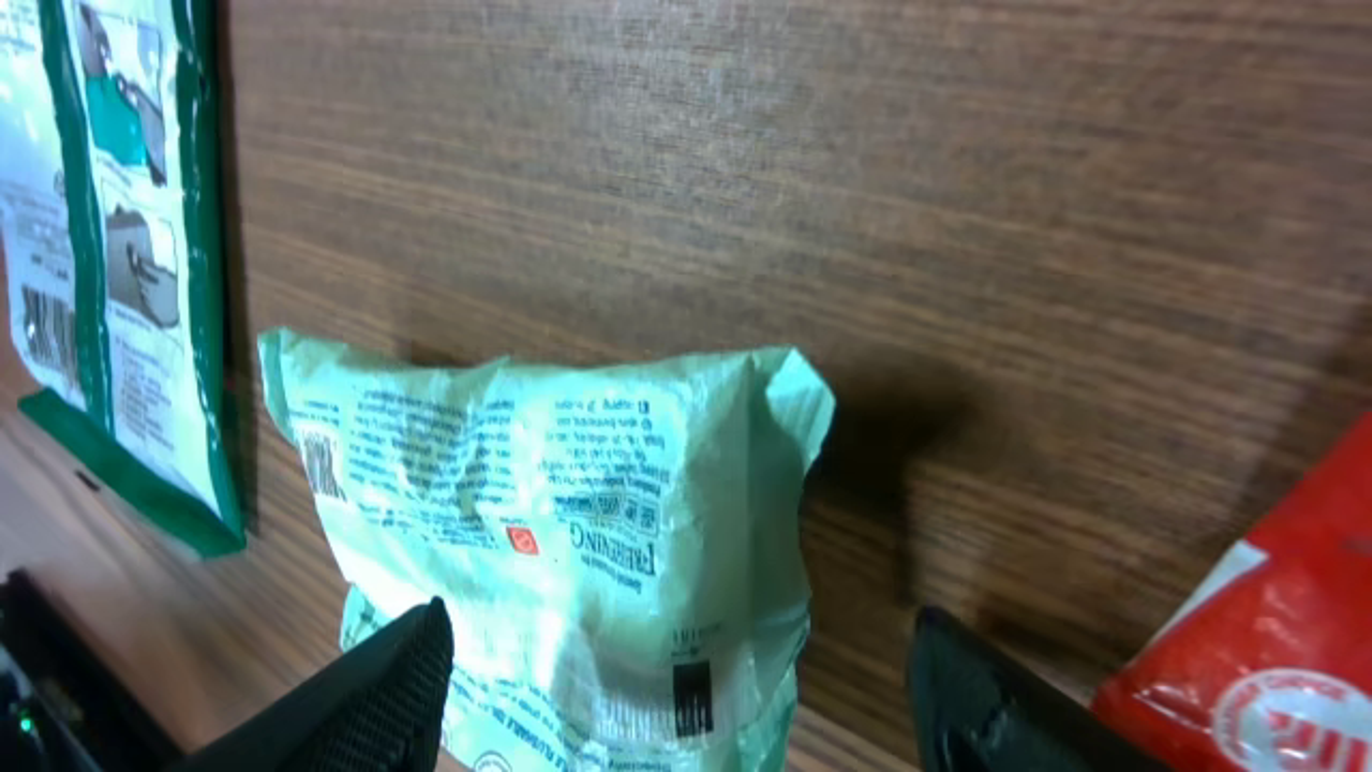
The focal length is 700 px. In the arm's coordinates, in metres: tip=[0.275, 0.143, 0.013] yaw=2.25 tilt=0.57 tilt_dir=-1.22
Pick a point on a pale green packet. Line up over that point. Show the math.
Pale green packet: at (569, 496)
Where the gripper would land: (677, 639)
Error right in the image: about -0.015 m
Error up in the image: about 0.018 m
Image right, in the arm's axes = (cos(yaw), sin(yaw)) = (cos(2.25), sin(2.25)) = (-0.628, 0.778)
Image up, in the arm's axes = (-sin(yaw), cos(yaw)) = (-0.778, -0.628)
Move = error right * image right + error up * image up = -0.015 * (-0.628, 0.778) + 0.018 * (-0.778, -0.628) = (-0.005, -0.023) m
New position = tip + move = (0.275, 0.143) + (-0.005, -0.023) = (0.270, 0.120) m
Length of the move = sqrt((-0.005)^2 + (-0.023)^2) = 0.024 m
Lined up to begin with (within 0.02 m)? 0.024 >= 0.02, so no
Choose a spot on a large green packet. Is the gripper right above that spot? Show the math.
Large green packet: at (108, 61)
Where the gripper would land: (677, 639)
Error right in the image: about -0.187 m
Error up in the image: about 0.093 m
Image right, in the arm's axes = (cos(yaw), sin(yaw)) = (cos(2.25), sin(2.25)) = (-0.628, 0.778)
Image up, in the arm's axes = (-sin(yaw), cos(yaw)) = (-0.778, -0.628)
Move = error right * image right + error up * image up = -0.187 * (-0.628, 0.778) + 0.093 * (-0.778, -0.628) = (0.045, -0.204) m
New position = tip + move = (0.275, 0.143) + (0.045, -0.204) = (0.320, -0.061) m
Length of the move = sqrt(0.045^2 + (-0.204)^2) = 0.209 m
Lined up (within 0.02 m)? 0.209 >= 0.02, so no
